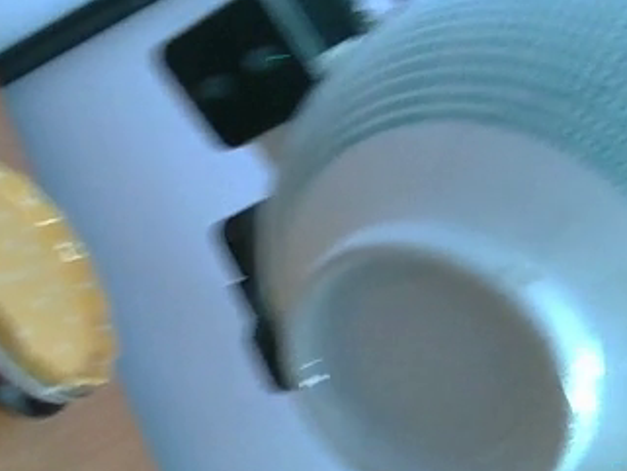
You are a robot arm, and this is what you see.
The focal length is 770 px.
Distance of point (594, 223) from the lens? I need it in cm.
Around 11.0 cm.
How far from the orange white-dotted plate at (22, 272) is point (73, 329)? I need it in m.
Around 0.067 m.
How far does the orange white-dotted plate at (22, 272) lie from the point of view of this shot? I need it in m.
Around 0.576 m.
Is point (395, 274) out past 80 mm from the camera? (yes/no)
Yes.
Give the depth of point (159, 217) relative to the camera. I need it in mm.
Around 862 mm.
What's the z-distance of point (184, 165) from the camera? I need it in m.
Around 0.866 m.
